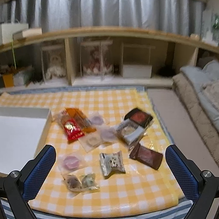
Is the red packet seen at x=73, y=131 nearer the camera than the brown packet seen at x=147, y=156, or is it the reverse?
The brown packet.
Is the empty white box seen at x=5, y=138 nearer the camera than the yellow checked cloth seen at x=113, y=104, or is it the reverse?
The empty white box.
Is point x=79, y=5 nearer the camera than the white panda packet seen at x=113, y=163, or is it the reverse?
The white panda packet seen at x=113, y=163.
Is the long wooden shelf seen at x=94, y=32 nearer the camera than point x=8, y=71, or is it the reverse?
The long wooden shelf seen at x=94, y=32.
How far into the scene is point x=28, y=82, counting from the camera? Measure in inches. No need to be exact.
26 in.
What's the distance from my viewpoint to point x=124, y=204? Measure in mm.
217 mm.
